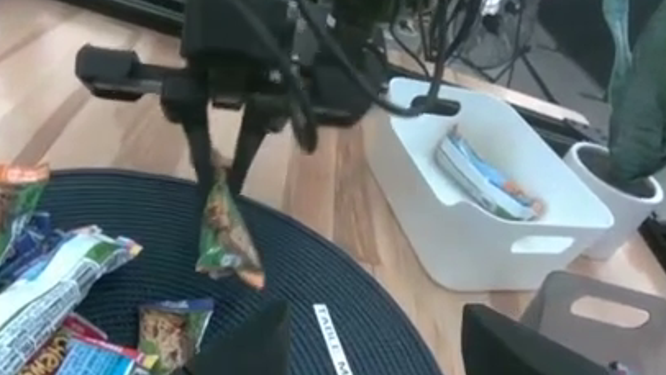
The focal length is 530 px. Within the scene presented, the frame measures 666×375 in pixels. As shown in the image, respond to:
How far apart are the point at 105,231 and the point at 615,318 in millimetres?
346

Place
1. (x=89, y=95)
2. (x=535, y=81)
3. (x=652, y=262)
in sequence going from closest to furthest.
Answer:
(x=89, y=95), (x=652, y=262), (x=535, y=81)

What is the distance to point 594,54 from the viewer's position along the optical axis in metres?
4.343

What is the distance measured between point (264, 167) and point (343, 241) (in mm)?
102

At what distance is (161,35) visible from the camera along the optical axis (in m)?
0.616

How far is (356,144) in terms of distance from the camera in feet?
1.791

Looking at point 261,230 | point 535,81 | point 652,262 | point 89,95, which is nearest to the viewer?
point 261,230

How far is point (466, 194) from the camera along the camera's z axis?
0.514m

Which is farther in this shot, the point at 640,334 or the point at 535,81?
the point at 535,81

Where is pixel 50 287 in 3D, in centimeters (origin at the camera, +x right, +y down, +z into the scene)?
(-13.6, 4.8, 25.1)

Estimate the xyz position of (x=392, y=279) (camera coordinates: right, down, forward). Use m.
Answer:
(0.045, 0.069, 0.398)

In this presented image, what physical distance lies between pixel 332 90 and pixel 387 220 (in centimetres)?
14.6

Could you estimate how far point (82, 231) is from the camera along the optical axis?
29.1 cm

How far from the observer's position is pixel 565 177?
463 mm

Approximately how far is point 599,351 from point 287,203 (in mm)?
254

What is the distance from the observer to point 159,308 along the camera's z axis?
29.3 cm

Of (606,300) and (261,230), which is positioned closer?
(606,300)

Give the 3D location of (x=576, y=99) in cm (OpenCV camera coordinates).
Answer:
(181.5, -65.5, 405.3)

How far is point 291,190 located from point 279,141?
2.99 inches

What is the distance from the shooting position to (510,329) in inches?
3.48

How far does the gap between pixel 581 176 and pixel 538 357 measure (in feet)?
1.535

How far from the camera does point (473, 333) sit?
98 mm

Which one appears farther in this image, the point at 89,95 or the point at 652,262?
the point at 652,262
